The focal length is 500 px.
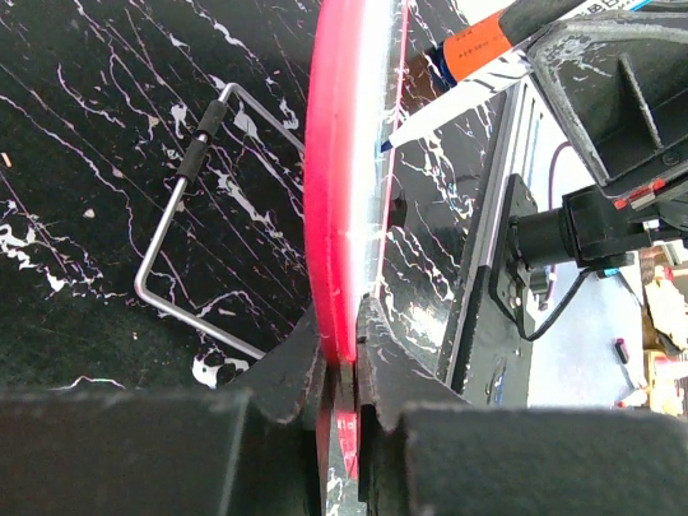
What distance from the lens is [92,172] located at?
0.24 m

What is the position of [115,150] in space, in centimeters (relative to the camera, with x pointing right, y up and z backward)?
(-11.7, 5.5, -25.2)

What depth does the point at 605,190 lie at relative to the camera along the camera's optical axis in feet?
0.64

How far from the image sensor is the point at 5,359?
0.20 m

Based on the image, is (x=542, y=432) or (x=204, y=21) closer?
(x=542, y=432)

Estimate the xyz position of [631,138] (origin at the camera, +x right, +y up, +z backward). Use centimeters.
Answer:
(11.1, 4.6, -18.8)

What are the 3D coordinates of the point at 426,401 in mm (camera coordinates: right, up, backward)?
(13, -23, -81)

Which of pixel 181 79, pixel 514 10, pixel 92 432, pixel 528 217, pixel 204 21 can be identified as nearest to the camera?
pixel 92 432

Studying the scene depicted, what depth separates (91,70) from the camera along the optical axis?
25.1cm

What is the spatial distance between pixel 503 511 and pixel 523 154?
71.0cm

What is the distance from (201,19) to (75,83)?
0.338 feet

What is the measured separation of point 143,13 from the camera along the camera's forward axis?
0.28m

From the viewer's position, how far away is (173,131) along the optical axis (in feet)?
0.92

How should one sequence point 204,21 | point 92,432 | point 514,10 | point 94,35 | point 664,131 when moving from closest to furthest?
point 92,432
point 514,10
point 664,131
point 94,35
point 204,21

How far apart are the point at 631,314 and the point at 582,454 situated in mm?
1056

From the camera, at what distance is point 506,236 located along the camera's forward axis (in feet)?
1.83

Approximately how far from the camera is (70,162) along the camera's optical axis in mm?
235

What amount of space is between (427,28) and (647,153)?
0.42 meters

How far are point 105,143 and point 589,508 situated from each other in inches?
10.55

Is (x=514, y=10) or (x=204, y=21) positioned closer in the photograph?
(x=514, y=10)

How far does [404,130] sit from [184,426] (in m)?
0.15

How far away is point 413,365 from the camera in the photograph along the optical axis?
3.91 inches

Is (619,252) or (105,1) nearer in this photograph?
(105,1)
